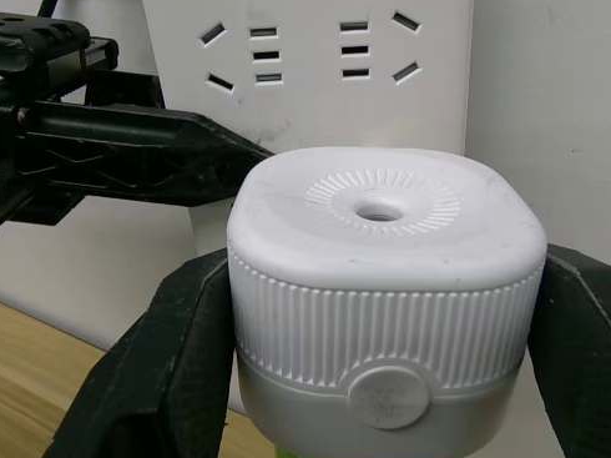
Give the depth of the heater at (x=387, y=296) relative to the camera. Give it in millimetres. Around 71 millimetres.
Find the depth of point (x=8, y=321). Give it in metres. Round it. Roughly 0.47 metres from the viewpoint.
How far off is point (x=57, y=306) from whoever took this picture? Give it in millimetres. 484 millimetres, roughly.
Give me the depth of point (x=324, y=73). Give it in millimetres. 130 millimetres from the camera.
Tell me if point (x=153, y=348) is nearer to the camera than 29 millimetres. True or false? False
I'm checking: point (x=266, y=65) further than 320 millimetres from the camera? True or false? False
